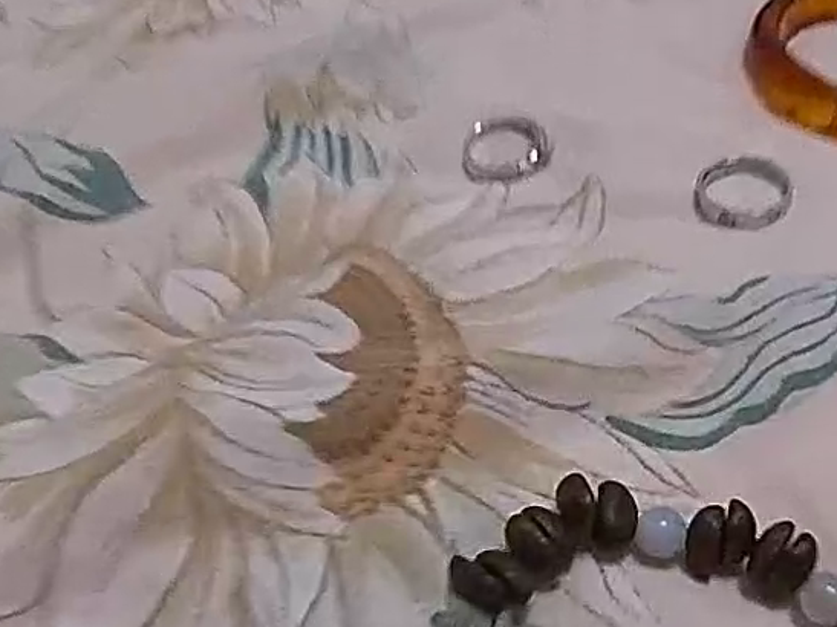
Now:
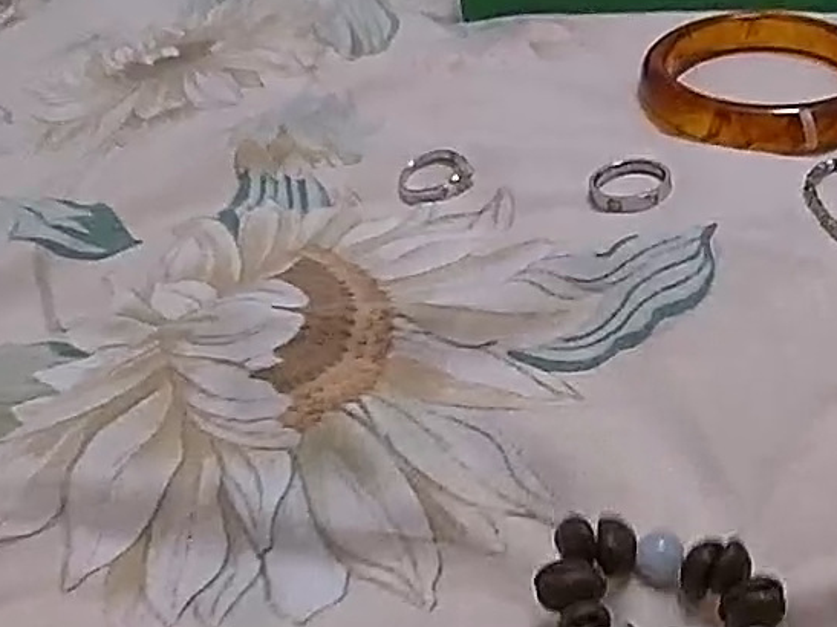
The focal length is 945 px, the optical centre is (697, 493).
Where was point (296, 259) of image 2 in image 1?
[343, 264]
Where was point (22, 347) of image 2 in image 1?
[3, 339]
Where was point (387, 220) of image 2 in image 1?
[451, 203]
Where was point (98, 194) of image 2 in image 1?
[101, 137]
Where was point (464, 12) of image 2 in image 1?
out of view
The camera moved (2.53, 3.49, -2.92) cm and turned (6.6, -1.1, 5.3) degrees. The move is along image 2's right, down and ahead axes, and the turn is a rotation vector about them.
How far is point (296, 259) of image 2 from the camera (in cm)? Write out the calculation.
Same point in image 1: (343, 264)
Lens distortion: too large to triangulate
Depth ≈ 20.3 cm
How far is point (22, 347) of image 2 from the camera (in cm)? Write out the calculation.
Same point in image 1: (3, 339)
Lens distortion: too large to triangulate
Depth ≈ 18.3 cm
